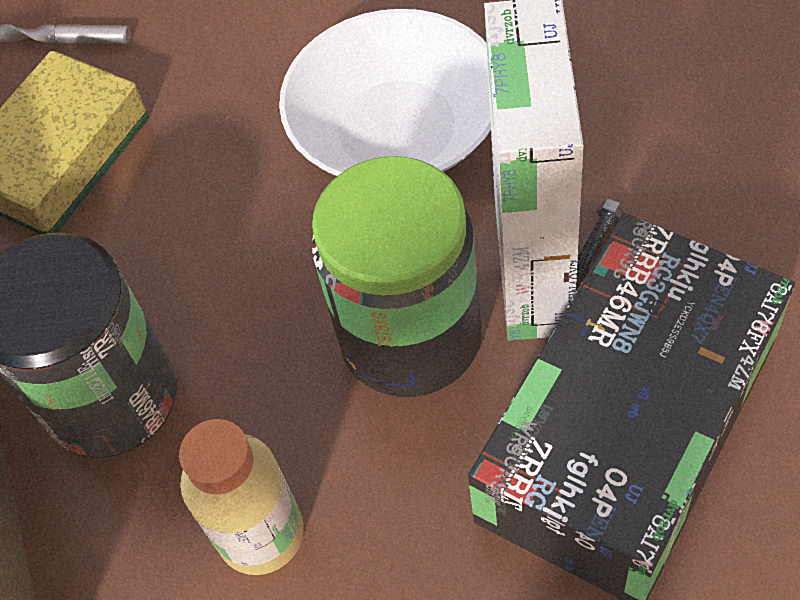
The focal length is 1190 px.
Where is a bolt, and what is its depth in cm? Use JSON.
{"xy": [598, 233], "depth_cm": 66.1}
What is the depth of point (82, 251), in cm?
56.5
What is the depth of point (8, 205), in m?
0.696
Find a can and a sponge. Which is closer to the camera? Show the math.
Can: at (81, 346), depth ~ 54.2 cm
Sponge: at (62, 139), depth ~ 70.4 cm
Comparison: 54.2 < 70.4
Closer to the camera: can
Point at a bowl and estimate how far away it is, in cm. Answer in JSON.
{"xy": [388, 91], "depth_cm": 73.6}
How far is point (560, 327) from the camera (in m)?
0.572
